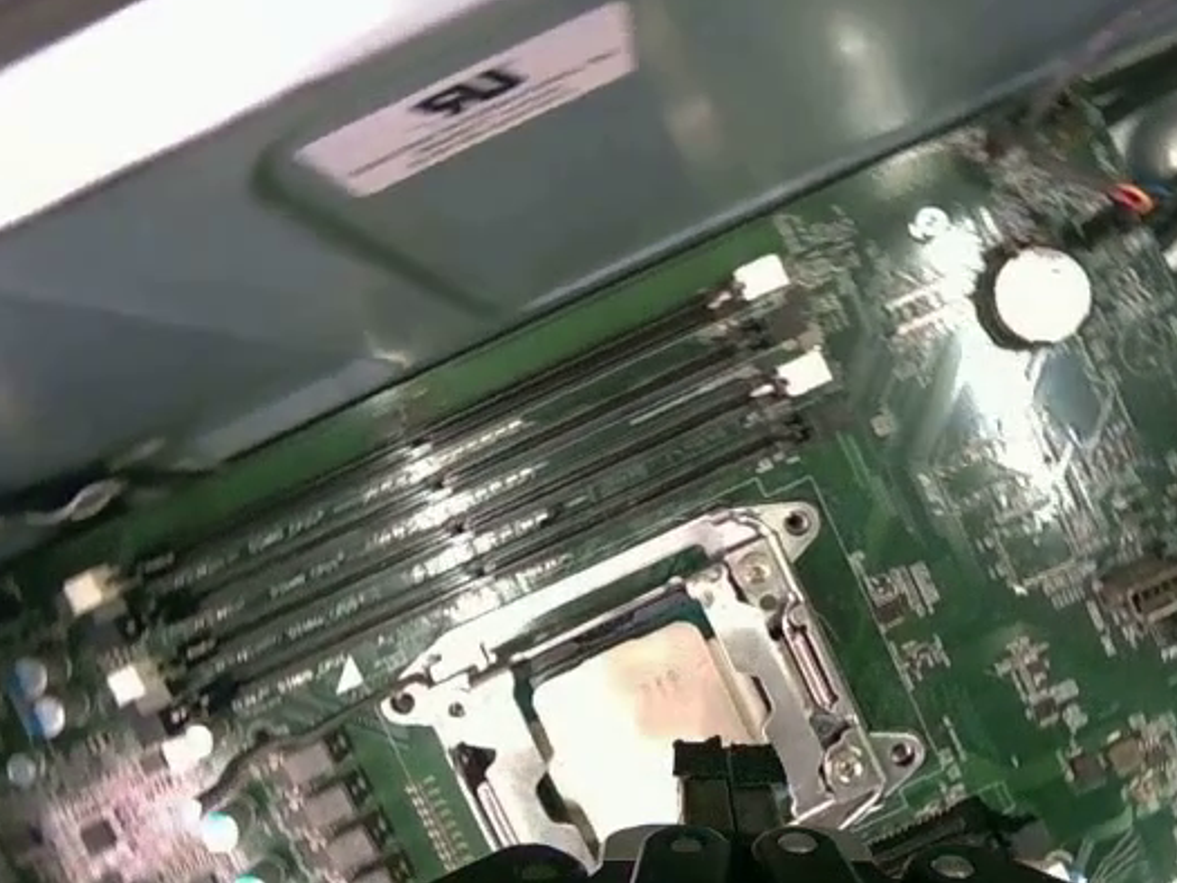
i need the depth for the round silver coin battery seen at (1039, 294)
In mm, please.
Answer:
186
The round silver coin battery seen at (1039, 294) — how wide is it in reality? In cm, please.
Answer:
2.0
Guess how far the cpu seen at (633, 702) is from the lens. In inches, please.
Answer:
7.3
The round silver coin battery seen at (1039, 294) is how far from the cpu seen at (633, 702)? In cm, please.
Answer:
12.1
